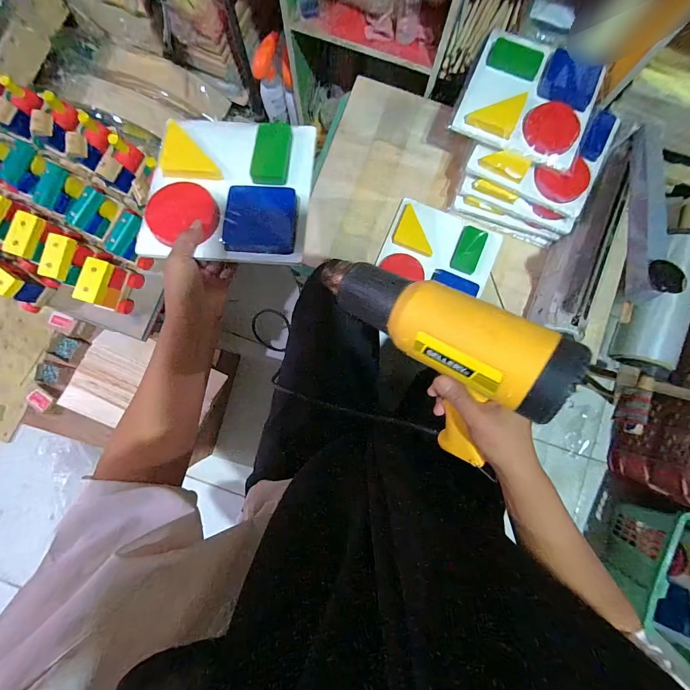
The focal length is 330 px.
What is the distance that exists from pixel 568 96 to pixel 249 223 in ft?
1.913

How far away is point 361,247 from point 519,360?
45.4cm

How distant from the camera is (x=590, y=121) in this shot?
0.545m

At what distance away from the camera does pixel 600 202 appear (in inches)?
21.95

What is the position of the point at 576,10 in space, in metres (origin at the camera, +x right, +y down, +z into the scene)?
(0.374, -0.541, 0.532)

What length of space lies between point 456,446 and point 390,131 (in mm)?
599

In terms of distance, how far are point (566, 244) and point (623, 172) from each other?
137mm

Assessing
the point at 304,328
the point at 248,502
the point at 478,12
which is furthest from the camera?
the point at 478,12

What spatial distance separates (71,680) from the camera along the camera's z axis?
0.137m

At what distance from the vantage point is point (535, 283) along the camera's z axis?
24.53 inches

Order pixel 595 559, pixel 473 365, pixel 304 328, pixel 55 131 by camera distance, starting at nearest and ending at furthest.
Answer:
pixel 473 365, pixel 595 559, pixel 304 328, pixel 55 131

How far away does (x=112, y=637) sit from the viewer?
15.5 centimetres

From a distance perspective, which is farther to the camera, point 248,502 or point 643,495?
point 643,495

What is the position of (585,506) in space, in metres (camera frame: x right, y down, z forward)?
(0.647, 0.435, 0.885)

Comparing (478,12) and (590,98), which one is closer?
(590,98)

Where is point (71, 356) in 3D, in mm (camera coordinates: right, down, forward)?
(-621, 27, 747)

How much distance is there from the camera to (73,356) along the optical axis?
75.0 cm

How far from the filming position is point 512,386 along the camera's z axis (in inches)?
9.54

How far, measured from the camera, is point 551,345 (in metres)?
0.234

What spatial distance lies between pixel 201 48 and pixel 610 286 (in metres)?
1.105

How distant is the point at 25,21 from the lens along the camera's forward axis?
78.0 centimetres

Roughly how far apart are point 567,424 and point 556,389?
0.854 meters

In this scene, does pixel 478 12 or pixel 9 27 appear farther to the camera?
pixel 9 27
